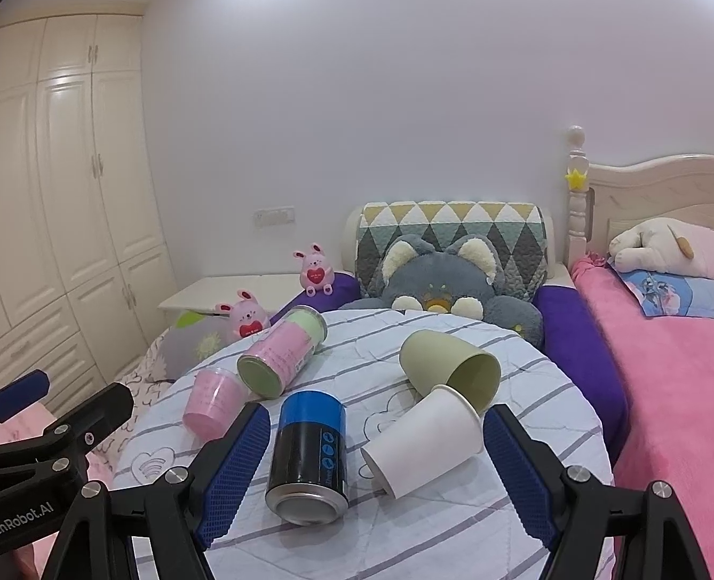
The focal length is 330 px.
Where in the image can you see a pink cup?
[211,403]

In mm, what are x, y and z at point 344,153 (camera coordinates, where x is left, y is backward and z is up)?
(54, -1279, 562)

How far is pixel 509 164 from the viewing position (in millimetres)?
1051

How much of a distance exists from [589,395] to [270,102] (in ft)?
5.151

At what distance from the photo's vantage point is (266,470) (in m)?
0.280

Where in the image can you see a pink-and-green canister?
(283, 349)

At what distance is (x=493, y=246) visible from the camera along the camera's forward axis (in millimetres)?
1005

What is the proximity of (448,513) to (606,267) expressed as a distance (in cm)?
116.0

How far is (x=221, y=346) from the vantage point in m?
1.135

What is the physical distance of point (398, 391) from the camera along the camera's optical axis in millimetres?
370

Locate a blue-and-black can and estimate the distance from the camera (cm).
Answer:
(309, 456), 22.5 cm

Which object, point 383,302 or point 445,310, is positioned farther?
point 383,302

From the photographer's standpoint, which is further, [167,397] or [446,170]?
[446,170]

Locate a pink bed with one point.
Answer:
(712, 384)

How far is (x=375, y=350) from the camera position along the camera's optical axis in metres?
0.459

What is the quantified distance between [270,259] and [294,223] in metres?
0.256

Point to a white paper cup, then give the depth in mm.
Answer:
(425, 446), 230 mm

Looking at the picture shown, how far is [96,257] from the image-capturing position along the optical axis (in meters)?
1.450

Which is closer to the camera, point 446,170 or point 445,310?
point 445,310

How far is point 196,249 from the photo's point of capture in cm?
184.1

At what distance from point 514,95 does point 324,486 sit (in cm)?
126.1

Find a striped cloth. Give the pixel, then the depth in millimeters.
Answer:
(381, 560), 181 millimeters

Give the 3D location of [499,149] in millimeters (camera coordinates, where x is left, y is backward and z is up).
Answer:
(-504, -1043, 525)
